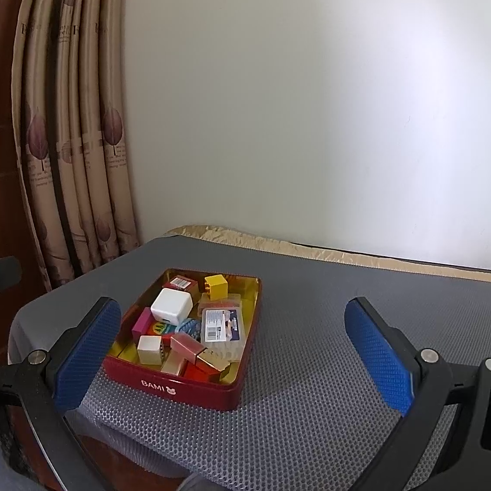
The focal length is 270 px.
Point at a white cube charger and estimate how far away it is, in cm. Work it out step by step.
Pixel: (170, 305)
Opposite edges: (154, 300), (190, 312)
Span in the image = √((190 - 154)² + (312 - 300)²) = 38 px
Physical span ≈ 5.5 cm
Distance = focal length × physical span / span in the image = 270 × 5.5 / 38 = 39.1 cm
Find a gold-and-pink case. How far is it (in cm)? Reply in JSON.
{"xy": [201, 354], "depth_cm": 28.5}
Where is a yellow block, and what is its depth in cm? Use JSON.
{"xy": [216, 286], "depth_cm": 41.0}
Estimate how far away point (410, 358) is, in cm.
6.3
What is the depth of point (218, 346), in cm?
30.8
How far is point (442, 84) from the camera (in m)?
0.400
